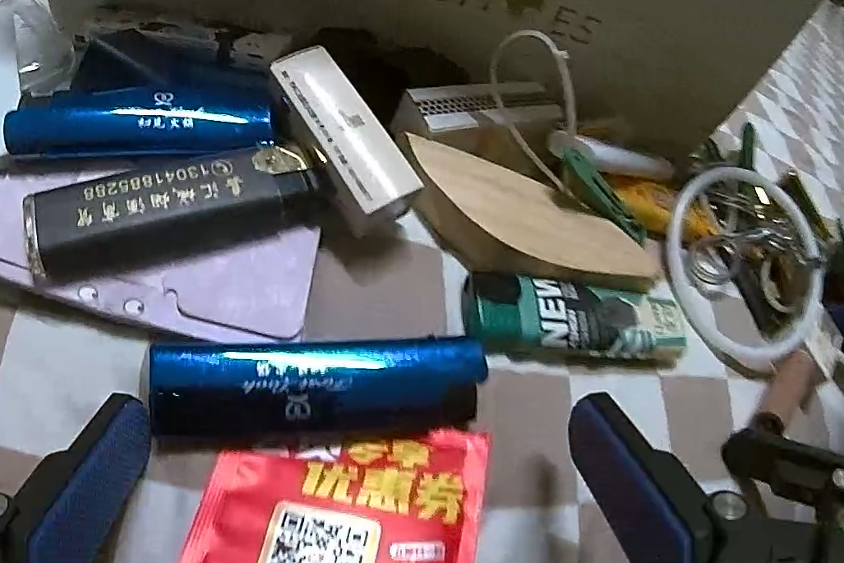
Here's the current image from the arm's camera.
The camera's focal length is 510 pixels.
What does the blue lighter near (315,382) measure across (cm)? about 2.2 cm
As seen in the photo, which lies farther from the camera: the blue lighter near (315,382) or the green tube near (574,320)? the green tube
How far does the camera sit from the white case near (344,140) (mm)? about 131 mm
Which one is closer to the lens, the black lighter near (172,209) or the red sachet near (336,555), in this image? the red sachet
